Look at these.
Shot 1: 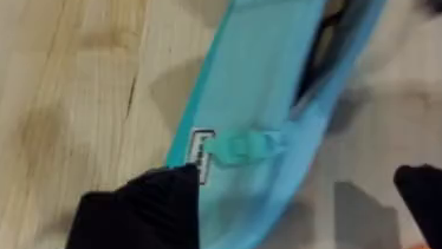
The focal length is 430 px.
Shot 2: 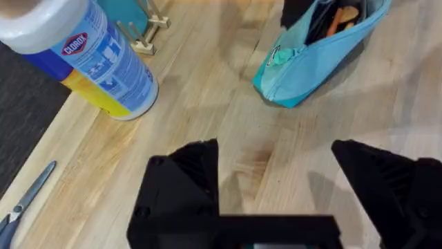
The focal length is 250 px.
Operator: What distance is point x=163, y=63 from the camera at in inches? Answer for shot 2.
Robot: Around 18.7 inches.
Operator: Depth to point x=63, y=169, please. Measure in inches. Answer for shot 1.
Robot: Looks like 11.4 inches.
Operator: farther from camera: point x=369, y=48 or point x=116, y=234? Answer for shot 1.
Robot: Looks like point x=369, y=48.
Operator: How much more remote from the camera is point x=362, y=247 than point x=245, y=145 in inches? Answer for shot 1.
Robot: It's 3.0 inches farther away.
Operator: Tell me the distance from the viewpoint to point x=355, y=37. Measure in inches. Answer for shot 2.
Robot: Close to 12.9 inches.
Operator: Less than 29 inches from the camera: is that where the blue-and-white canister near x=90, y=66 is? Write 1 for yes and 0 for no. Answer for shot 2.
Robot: 1
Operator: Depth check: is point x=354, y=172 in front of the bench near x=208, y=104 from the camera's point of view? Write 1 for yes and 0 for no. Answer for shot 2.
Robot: 1
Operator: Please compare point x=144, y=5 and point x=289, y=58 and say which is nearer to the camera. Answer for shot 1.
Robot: It's point x=289, y=58.
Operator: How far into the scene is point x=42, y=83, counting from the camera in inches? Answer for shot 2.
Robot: 69.2 inches.
